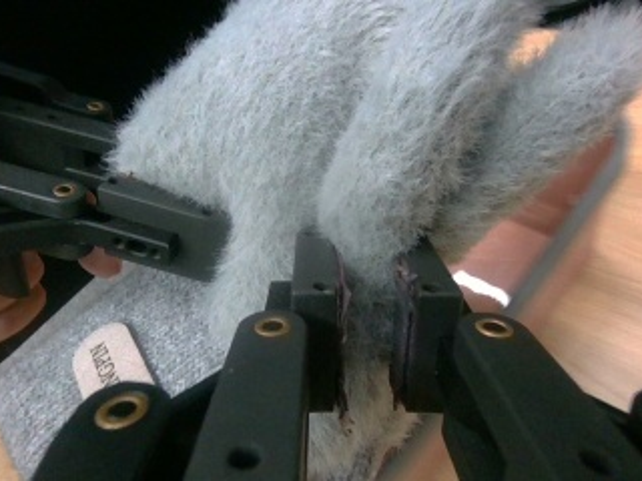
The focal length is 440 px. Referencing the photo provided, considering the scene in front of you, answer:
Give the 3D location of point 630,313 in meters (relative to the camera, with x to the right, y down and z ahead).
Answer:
(0.161, 0.038, 0.228)

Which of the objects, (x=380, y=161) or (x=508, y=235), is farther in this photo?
(x=508, y=235)

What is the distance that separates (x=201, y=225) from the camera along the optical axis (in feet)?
0.356

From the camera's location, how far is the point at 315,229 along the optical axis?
9.5cm

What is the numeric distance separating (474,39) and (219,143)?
70 mm

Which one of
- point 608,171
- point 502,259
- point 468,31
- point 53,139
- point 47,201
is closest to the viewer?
point 468,31

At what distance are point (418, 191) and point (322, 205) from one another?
0.067 ft

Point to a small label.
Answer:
(105, 369)

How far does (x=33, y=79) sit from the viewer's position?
154 mm

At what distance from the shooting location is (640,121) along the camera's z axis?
0.293 meters

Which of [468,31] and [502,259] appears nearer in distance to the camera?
[468,31]

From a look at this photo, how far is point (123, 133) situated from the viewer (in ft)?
0.445

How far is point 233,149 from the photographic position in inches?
4.60

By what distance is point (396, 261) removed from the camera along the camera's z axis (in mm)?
88

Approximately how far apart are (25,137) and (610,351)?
27.4 cm

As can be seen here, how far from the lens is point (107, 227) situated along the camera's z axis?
0.123 metres

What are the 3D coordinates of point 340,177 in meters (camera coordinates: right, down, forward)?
(0.004, -0.013, 0.089)
